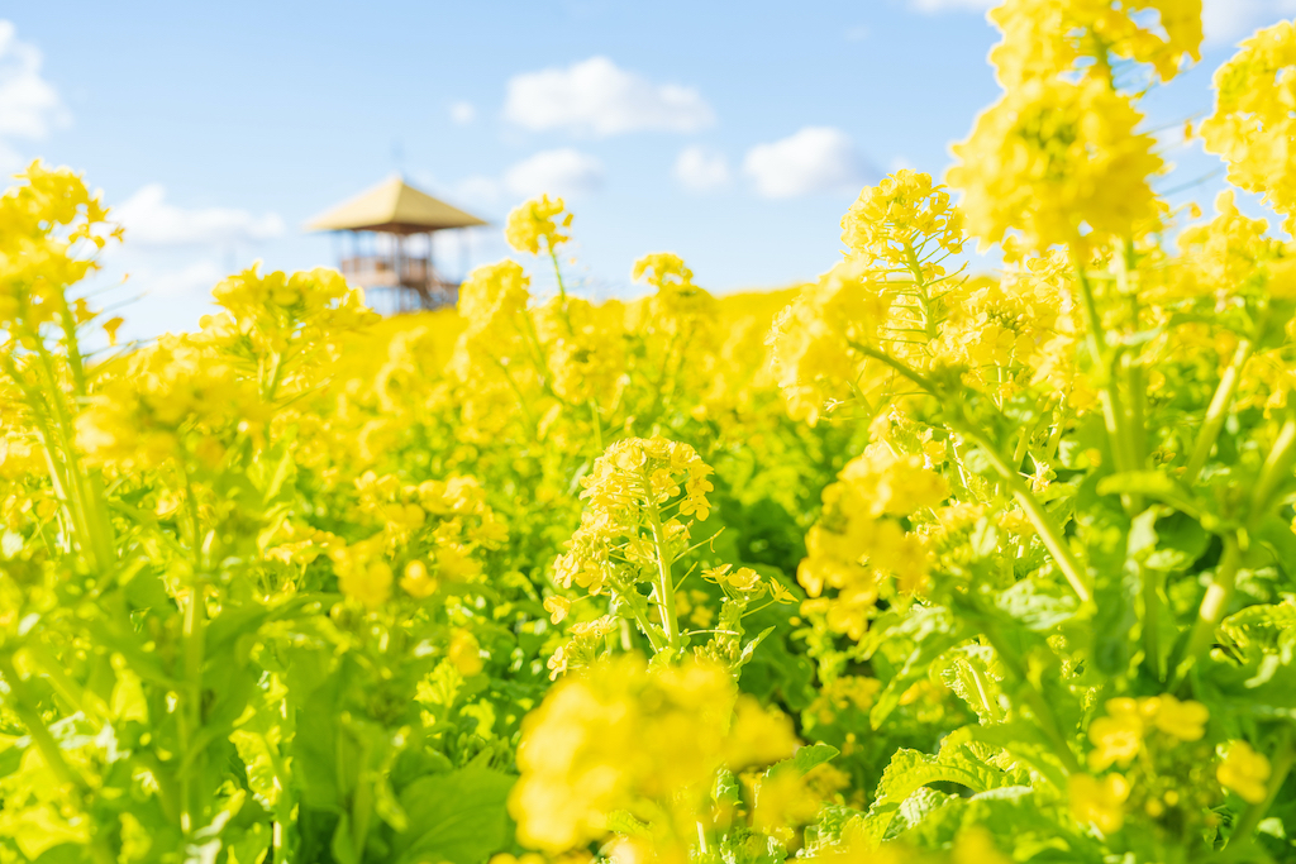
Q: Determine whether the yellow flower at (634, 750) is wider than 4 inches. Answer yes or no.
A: no
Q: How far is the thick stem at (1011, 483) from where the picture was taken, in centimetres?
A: It's 37.0 centimetres away.
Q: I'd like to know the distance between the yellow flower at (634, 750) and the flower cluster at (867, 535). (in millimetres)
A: Estimated: 103 millimetres.
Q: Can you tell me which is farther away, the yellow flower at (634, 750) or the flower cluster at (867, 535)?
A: The flower cluster lies farther out.
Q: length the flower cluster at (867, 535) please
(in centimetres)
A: About 5.7 centimetres, I think.
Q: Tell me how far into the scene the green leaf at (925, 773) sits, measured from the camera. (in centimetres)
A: That's 45.7 centimetres.
